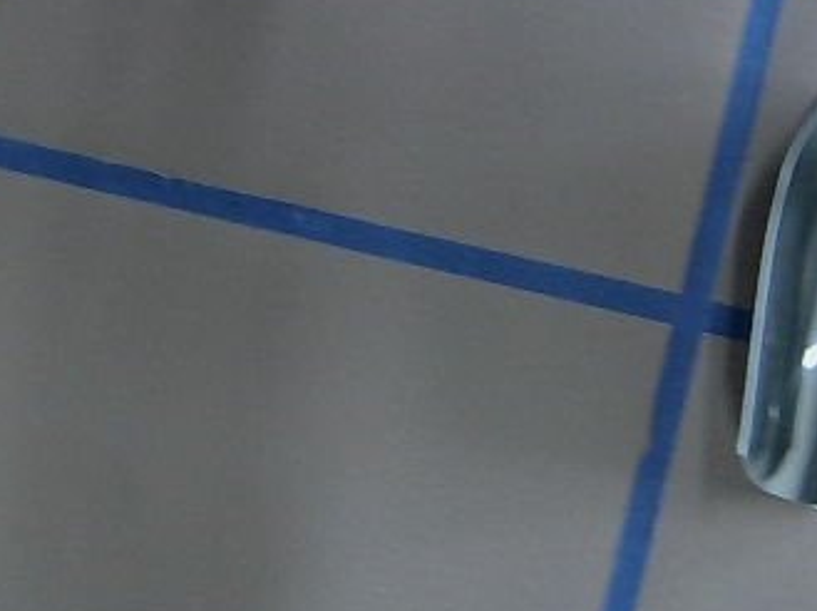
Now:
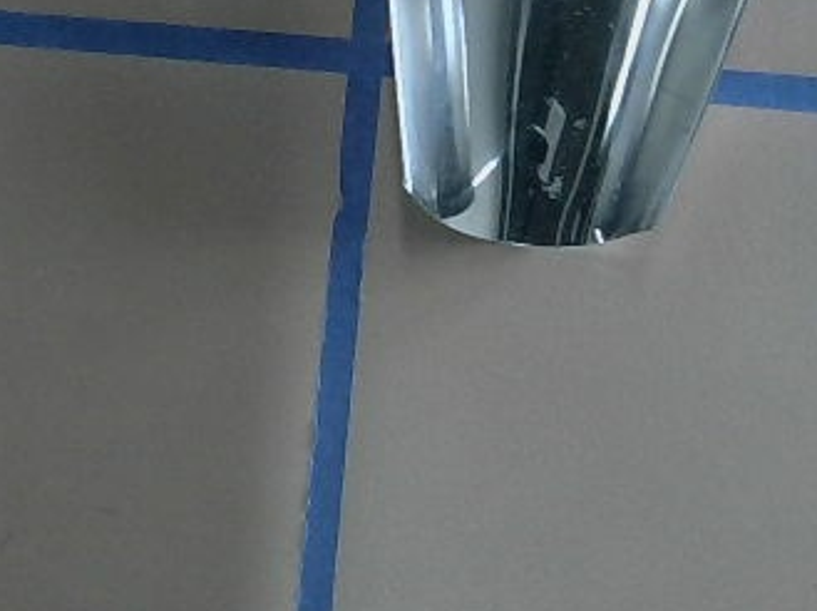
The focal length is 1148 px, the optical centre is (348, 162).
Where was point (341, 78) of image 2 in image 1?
[666, 328]
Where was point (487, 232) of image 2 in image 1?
[791, 493]
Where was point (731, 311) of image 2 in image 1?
out of view
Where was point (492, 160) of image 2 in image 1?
[811, 432]
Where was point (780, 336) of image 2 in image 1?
out of view
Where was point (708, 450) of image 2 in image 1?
out of view
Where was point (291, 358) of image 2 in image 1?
[582, 581]
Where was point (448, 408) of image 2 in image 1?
out of view
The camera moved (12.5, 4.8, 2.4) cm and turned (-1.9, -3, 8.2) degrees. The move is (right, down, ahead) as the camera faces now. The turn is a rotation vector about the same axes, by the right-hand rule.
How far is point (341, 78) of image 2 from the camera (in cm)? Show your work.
In image 1: (666, 328)
Lens distortion: small
Without the rotation = (666, 328) rotated by (1.9, 3, -8.2) degrees = (748, 240)
Parallax in x = 748 - 341 = 407 px
Pixels from centre = 748 - 348 = 400 px
Depth = (focal length · move right - pixels from centre · move ahead) / parallax = (1148 · 12.5 - 400 · 2.4) / 407 = (14350 - 960) / 407 = 13390 / 407 = 32.9 cm
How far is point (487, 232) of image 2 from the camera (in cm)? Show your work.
In image 1: (791, 493)
Lens distortion: small
Without the rotation = (791, 493) rotated by (1.9, 3, -8.2) degrees = (898, 388)
Parallax in x = 898 - 487 = 411 px
Pixels from centre = 898 - 348 = 550 px
Depth = (focal length · move right - pixels from centre · move ahead) / parallax = (1148 · 12.5 - 550 · 2.4) / 411 = (14350 - 1320) / 411 = 13030 / 411 = 31.7 cm
